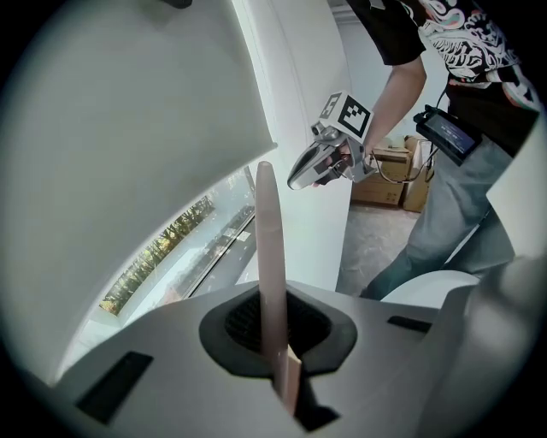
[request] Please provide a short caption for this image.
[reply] A person holds a hand-held device bearing a black-and-white marker near a window.
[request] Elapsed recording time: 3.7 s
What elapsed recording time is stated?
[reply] The stated elapsed recording time is 3.7 seconds.
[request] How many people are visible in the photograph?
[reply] One person
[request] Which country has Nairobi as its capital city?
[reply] Nairobi is the capital city of Kenya.
[request] From this vantage point, how far off is the point at (266, 257)? Tell me briefly.
[reply] 9.4 centimetres or so.
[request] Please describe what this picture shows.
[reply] A wide-angle view from a gripper-mounted camera shows a pale upright piece in the foreground, a window with a light-coloured blind on the left, and a person in a black patterned shirt holding a grey device with a marker cube on the right.
